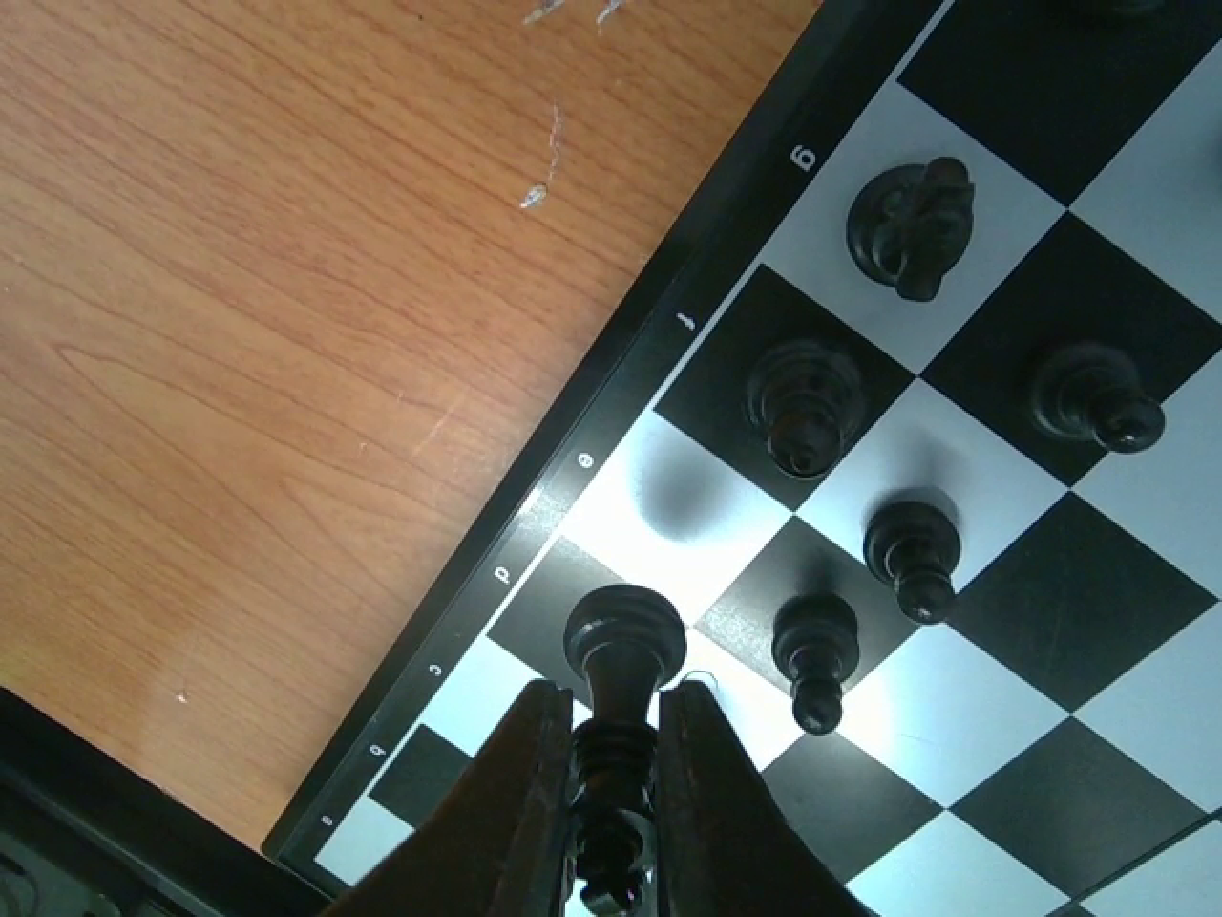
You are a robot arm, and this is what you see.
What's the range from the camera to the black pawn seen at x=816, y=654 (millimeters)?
Approx. 131 mm
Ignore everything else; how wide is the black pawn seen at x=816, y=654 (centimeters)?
Approx. 1.4 cm
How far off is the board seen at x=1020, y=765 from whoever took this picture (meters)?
Approx. 0.140 m
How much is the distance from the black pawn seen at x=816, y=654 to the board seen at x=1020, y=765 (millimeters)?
Approx. 49 mm
